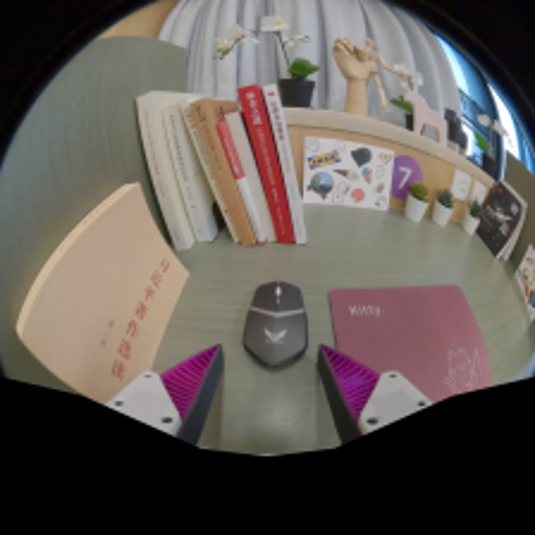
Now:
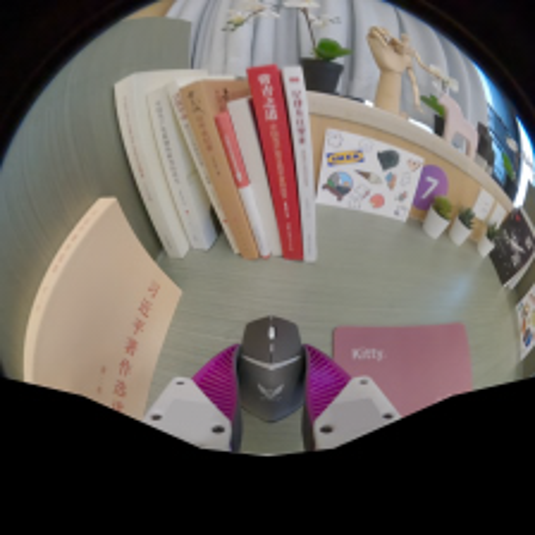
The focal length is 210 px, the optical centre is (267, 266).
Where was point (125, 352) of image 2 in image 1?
[134, 314]
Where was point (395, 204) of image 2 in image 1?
[374, 196]
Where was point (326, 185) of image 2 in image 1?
[310, 186]
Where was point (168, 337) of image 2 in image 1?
[176, 311]
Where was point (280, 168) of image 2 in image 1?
[267, 161]
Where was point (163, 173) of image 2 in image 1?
[174, 173]
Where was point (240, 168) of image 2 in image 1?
[236, 163]
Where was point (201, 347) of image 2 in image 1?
[208, 315]
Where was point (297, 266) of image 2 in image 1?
[290, 248]
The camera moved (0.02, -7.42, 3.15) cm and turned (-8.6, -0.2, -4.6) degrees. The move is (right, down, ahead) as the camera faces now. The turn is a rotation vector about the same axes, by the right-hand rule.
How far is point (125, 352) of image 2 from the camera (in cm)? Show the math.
Same point in image 1: (134, 314)
Lens distortion: too large to triangulate
Depth by eye ≈ 15.5 cm
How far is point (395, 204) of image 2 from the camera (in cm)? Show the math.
Same point in image 1: (374, 196)
Lens distortion: too large to triangulate
Depth by eye ≈ 36.1 cm
